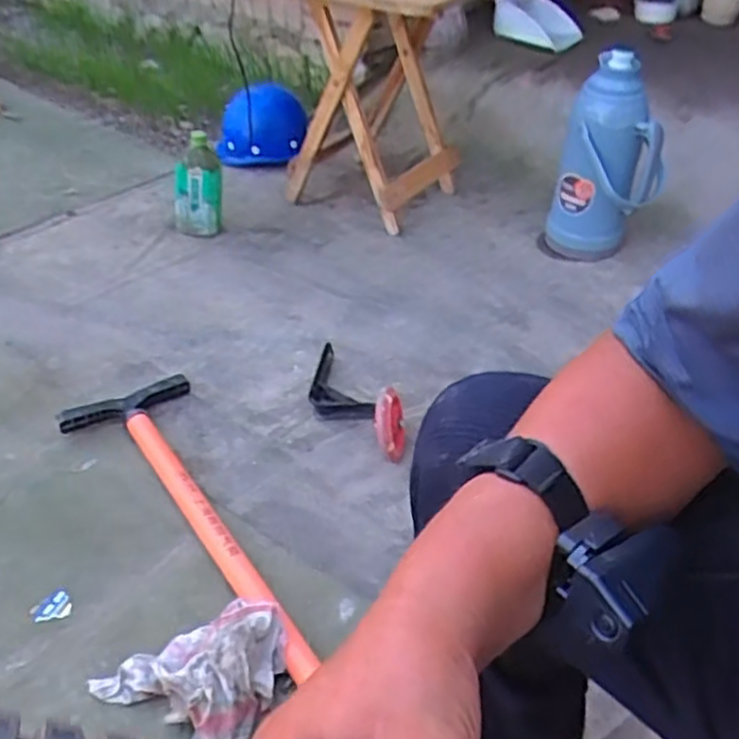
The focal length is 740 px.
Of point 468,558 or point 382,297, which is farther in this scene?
point 382,297

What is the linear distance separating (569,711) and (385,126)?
1.441 metres

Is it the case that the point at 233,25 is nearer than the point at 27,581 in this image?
No

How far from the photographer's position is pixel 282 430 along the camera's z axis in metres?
1.134

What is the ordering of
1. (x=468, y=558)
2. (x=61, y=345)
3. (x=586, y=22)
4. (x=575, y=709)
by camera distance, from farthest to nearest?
(x=586, y=22) → (x=61, y=345) → (x=575, y=709) → (x=468, y=558)

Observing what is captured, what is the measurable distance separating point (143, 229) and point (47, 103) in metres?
0.933

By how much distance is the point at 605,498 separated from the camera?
0.343 metres

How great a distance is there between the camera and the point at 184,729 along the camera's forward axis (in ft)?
2.410

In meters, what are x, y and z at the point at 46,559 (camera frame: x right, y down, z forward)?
(-0.404, 0.238, 0.928)

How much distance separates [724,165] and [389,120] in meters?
0.771

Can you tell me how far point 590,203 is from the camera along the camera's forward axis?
142.4 cm

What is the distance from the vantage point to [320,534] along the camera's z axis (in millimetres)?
991

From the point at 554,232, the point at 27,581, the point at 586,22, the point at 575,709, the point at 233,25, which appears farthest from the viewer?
the point at 586,22

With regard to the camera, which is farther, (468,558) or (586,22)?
(586,22)

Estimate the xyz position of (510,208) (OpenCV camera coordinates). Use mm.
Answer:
(314, -358, 1648)

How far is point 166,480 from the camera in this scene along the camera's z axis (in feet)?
3.387

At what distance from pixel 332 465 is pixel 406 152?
1.129m

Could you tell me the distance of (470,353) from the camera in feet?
4.314

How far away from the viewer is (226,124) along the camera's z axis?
68.45 inches

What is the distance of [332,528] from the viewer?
3.277ft

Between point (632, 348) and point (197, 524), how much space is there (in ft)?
2.402

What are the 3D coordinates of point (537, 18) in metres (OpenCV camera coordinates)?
(0.466, -0.975, 2.060)

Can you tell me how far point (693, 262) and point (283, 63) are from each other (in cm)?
206.6
